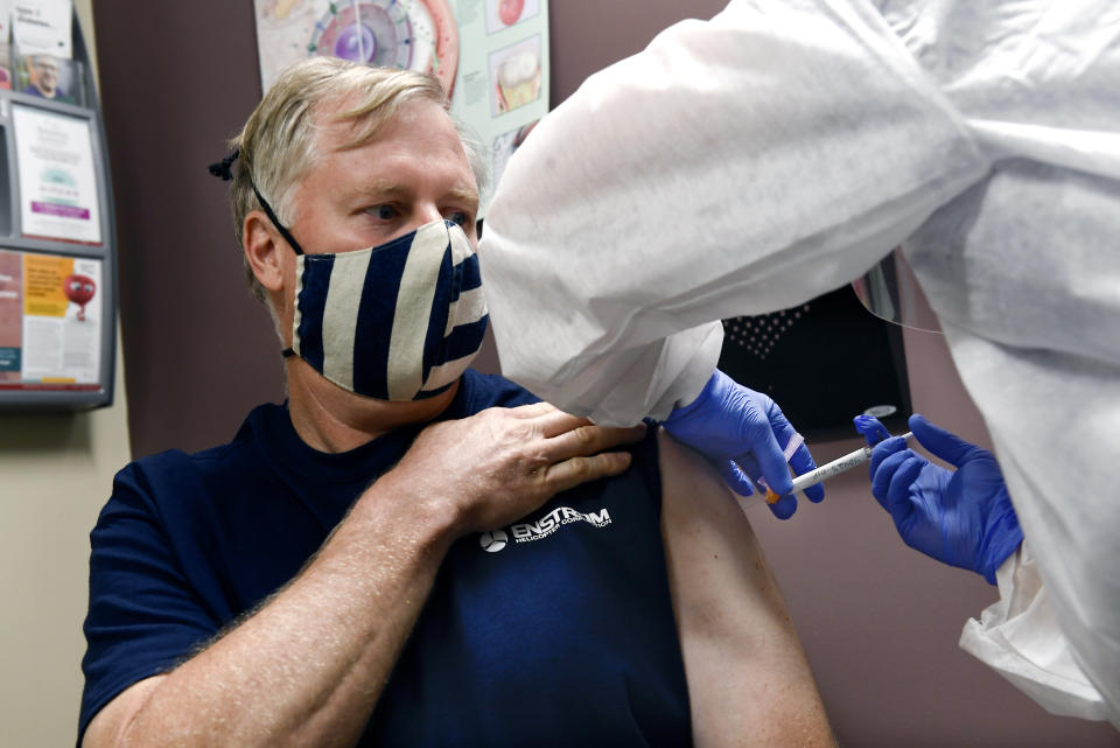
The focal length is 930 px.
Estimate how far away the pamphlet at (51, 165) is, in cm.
211.9
